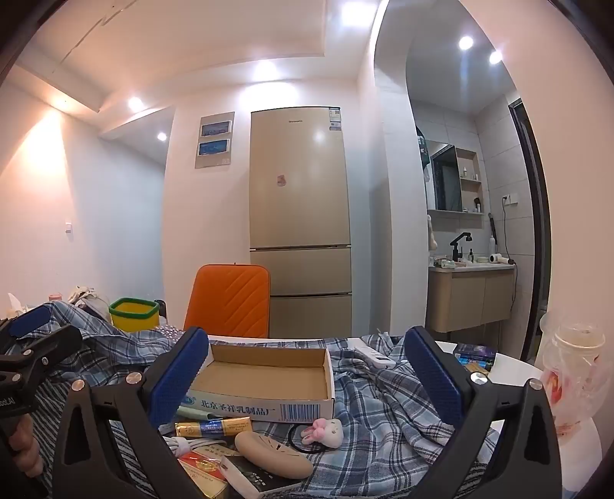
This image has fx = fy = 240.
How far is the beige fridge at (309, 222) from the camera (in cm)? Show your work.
Real size ≈ 51.0 cm
Opposite edges: (250, 224), (348, 221)
Apparent size = √((348 - 250)² + (224 - 221)²) = 98 px
Depth = focal length · real size / apparent size = 240 · 51.0 / 98 = 124.9 cm
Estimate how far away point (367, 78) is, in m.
1.345
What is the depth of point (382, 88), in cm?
121.6
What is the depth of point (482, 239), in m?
1.666
